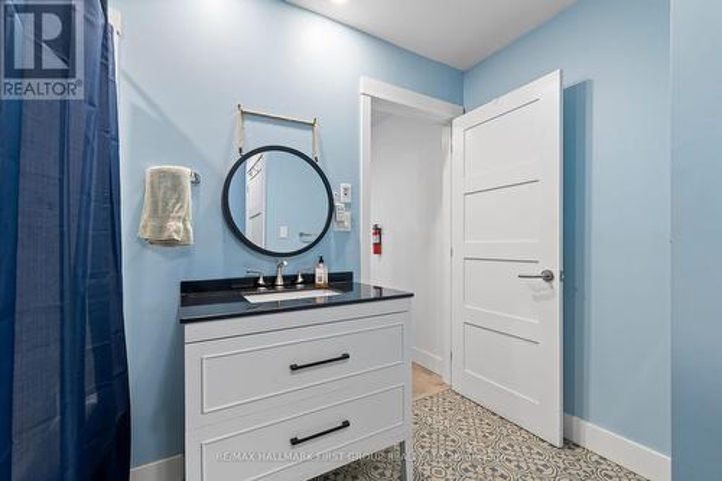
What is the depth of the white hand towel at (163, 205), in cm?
141.9
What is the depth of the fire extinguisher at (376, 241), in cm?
357.4
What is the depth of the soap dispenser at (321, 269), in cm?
186.9
